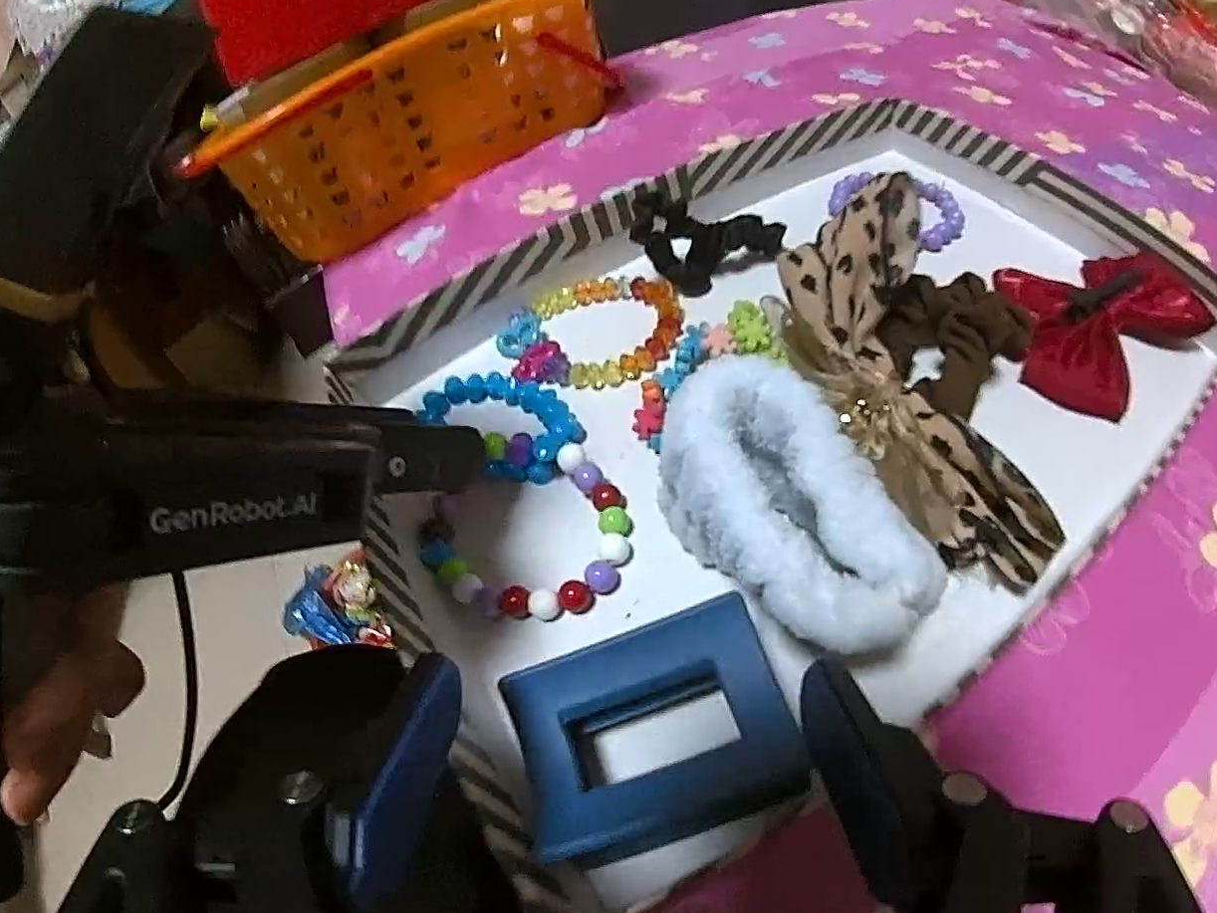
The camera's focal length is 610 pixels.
1. What's the depth to the fluffy white scrunchie?
14 centimetres
2. How wide do my fingers need to spread to hold the fluffy white scrunchie?
5 centimetres
3. From this vantage point, how far off is the orange basket?
31 centimetres
